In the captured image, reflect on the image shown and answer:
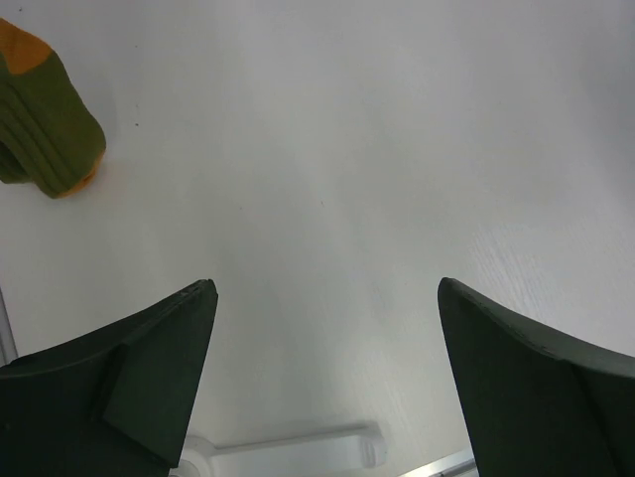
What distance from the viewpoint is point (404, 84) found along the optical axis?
424mm

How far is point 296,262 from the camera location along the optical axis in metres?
0.401

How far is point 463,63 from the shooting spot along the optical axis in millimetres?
425

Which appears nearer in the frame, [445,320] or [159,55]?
[445,320]

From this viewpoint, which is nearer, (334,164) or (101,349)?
(101,349)

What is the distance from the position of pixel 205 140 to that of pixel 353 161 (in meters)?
0.164

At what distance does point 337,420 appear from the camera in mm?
377

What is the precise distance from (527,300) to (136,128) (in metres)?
0.456

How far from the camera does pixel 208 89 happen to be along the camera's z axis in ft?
1.425

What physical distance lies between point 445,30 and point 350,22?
0.107 m

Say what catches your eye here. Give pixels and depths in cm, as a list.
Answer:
- olive sock [45,119]: 30.4 cm

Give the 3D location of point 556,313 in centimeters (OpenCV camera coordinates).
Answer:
(23.2, 7.4, 38.2)

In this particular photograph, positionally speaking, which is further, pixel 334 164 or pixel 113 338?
pixel 334 164

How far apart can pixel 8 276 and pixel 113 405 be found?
44.8cm

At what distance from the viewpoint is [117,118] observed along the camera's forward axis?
0.435 meters

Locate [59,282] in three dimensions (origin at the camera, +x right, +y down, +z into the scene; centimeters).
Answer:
(-28.2, 4.7, 41.1)

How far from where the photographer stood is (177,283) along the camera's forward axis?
1.325ft

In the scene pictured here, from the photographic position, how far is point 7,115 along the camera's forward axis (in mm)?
276
